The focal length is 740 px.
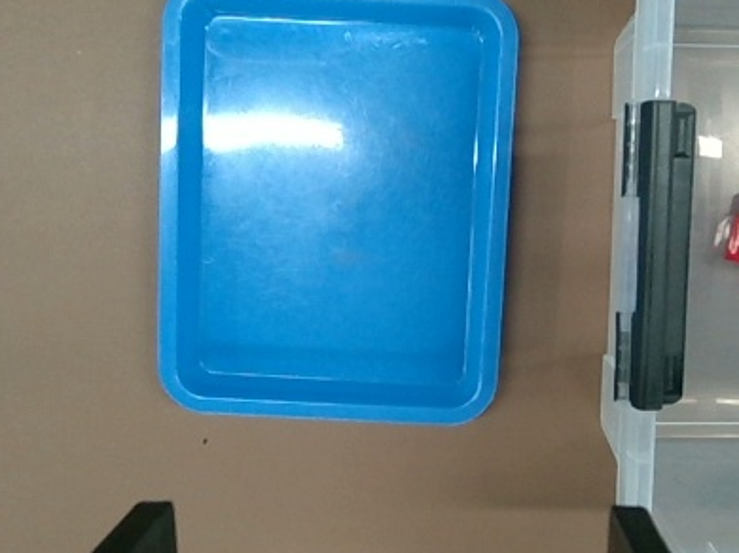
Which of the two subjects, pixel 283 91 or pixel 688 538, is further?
pixel 283 91

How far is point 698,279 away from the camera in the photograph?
575 mm

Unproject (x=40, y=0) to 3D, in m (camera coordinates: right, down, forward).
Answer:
(-0.251, -0.213, 0.586)

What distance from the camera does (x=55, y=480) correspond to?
0.637 m

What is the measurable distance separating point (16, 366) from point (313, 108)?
12.67 inches

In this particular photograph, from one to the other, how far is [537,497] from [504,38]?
1.224 ft

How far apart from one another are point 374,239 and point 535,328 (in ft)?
0.491

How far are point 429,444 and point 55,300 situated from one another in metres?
0.325

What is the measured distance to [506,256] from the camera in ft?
1.923

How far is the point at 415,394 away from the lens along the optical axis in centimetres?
59.7

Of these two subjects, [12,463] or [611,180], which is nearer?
[611,180]

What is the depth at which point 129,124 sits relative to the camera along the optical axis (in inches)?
23.35

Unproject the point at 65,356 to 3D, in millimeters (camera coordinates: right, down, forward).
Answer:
(-246, 65, 622)

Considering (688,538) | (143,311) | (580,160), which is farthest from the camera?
(143,311)

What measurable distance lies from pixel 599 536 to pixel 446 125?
0.369 meters

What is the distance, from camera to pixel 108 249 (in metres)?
0.608

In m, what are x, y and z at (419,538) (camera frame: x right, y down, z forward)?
(0.044, 0.222, 0.622)

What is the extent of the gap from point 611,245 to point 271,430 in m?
0.317

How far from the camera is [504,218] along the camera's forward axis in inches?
22.17

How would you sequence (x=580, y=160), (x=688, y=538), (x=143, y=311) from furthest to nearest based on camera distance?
(x=143, y=311)
(x=580, y=160)
(x=688, y=538)

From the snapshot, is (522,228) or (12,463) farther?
(12,463)

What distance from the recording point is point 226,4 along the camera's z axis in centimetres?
56.0

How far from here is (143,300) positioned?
61.1cm
